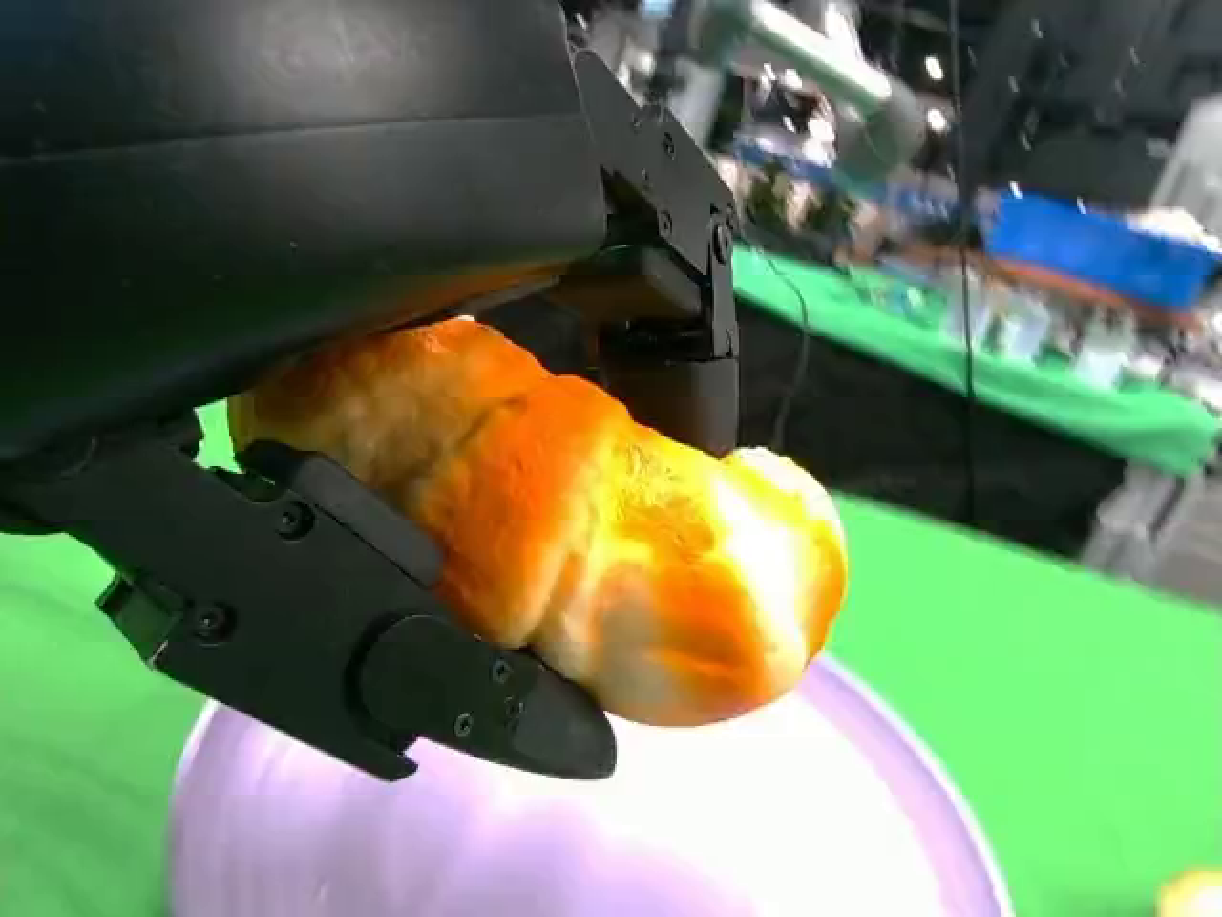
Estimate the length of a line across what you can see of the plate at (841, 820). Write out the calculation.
Actual span ~ 18.3 cm
Edges: (176, 787), (951, 787)
Span in the image = 951 - 176 = 775 px
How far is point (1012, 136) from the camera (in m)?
1.941
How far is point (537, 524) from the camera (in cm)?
10.2
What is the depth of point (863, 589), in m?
0.384
